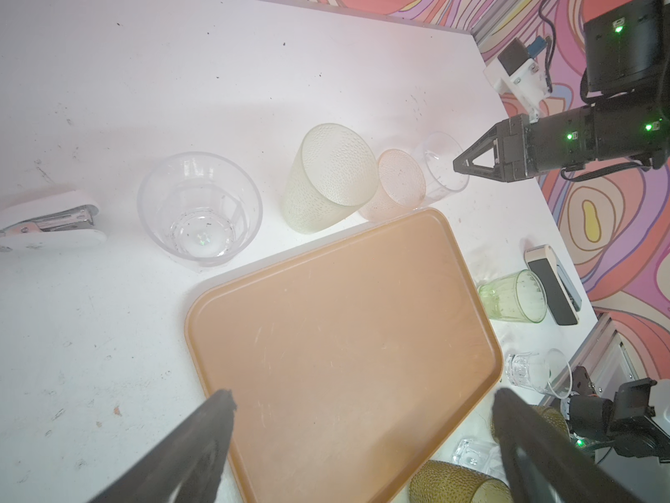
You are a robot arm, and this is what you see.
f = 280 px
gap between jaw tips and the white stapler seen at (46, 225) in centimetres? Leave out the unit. 28.3
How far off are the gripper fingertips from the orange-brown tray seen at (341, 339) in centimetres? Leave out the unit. 24.3
